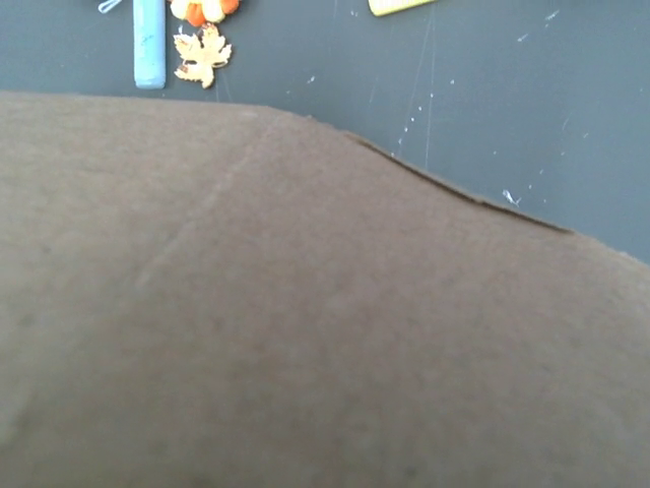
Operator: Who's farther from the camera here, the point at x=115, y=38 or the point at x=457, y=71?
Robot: Ranking the point at x=115, y=38 and the point at x=457, y=71 by depth, the farther comes out as the point at x=115, y=38.
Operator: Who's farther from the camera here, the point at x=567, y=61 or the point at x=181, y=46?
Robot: Ranking the point at x=567, y=61 and the point at x=181, y=46 by depth, the farther comes out as the point at x=181, y=46.
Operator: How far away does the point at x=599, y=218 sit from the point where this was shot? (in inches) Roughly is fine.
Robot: Judging by eye, the point at x=599, y=218 is 10in from the camera.
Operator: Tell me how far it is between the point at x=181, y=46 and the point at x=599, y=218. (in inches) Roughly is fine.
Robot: Straight-line distance, the point at x=181, y=46 to the point at x=599, y=218: 13in.
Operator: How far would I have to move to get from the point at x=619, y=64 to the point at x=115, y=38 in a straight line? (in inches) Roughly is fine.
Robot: The distance of the point at x=619, y=64 from the point at x=115, y=38 is about 14in.
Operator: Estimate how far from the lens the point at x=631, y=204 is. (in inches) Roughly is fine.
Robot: The depth of the point at x=631, y=204 is 10in.
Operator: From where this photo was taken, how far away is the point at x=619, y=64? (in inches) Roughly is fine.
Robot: Judging by eye, the point at x=619, y=64 is 10in from the camera.
